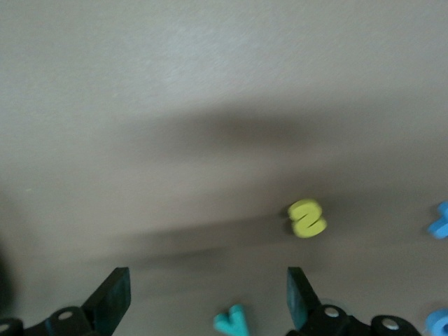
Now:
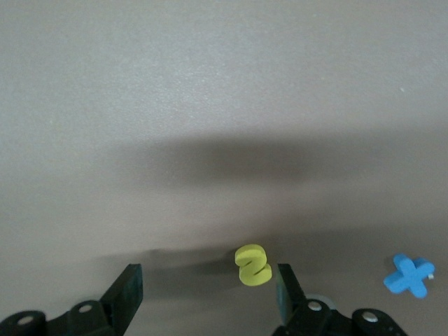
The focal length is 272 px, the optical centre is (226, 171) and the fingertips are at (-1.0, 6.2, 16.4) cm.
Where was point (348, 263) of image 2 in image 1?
[396, 212]
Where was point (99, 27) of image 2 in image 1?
out of view
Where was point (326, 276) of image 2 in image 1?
[376, 226]
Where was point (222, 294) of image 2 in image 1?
[277, 247]
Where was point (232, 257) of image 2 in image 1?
[286, 212]
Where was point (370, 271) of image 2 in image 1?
[417, 219]
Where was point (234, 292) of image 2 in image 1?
[288, 246]
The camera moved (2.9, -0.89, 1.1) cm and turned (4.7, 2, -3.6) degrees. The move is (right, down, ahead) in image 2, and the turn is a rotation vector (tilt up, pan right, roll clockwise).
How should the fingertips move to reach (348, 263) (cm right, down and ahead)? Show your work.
Same point in image 1: (396, 212)
Lens distortion: small
With the camera's turn undone = (396, 212) rotated by (-4.7, -2, 3.6) degrees = (382, 244)
Parallax in x = 382 − 348 = 34 px
Pixels from centre = 382 − 226 = 156 px
Depth = (focal length × move right − pixels from centre × move ahead) ÷ parallax = (272 × 2.9 − 156 × 1.1) ÷ 34 = (788.8 − 171.6) ÷ 34 = 617.2 ÷ 34 = 18.2 cm
Right of the camera = (x − centre x) × depth ÷ focal length = (348 − 226) × 18.2 ÷ 272 = 8.2 cm
Down from the camera = (y − centre y) × depth ÷ focal length = (263 − 171) × 18.2 ÷ 272 = 6.2 cm
From the fingertips = (right, down, depth) − fingertips = (8.2, 6.2, 18.2) − (-1.0, 6.2, 16.4) = (9.2, 0.0, 1.8) cm
Is that point where the fingertips would close? no
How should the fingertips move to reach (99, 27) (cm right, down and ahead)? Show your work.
Same point in image 1: out of view, so can't triangulate
Depth ≈ 15.1 cm
Right of the camera = (x − centre x) × depth ÷ focal length = (99 − 226) × 15.1 ÷ 272 = -7.1 cm
Down from the camera = (y − centre y) × depth ÷ focal length = (27 − 171) × 15.1 ÷ 272 = -8.0 cm
From the fingertips = (right, down, depth) − fingertips = (-7.1, -8.0, 15.1) − (-1.0, 6.2, 16.4) = (-6.1, -14.2, -1.3) cm
Is that point where the fingertips would close? no
